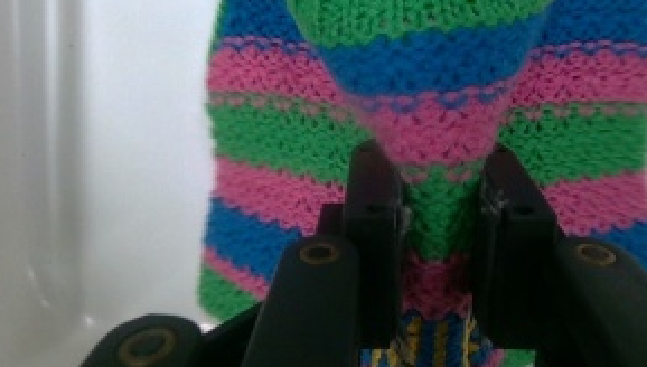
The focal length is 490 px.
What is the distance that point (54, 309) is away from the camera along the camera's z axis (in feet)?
0.542

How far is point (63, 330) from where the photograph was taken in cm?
16.6

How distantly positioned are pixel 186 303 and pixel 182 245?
19mm

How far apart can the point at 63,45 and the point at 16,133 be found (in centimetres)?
2.8

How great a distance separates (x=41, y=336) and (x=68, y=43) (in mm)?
93

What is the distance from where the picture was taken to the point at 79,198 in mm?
157

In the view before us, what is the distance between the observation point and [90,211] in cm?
15.7

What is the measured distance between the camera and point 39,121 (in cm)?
15.1

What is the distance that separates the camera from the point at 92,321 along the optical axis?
0.543 feet

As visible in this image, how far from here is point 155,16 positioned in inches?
5.54

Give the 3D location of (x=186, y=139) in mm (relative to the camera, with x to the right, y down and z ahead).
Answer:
(-40, -13, 148)

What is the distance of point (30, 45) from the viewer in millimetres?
146

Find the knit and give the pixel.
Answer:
(433, 213)

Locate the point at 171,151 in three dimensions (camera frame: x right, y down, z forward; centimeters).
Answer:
(-4.4, -1.0, 14.9)

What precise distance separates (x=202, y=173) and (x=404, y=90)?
0.265 ft
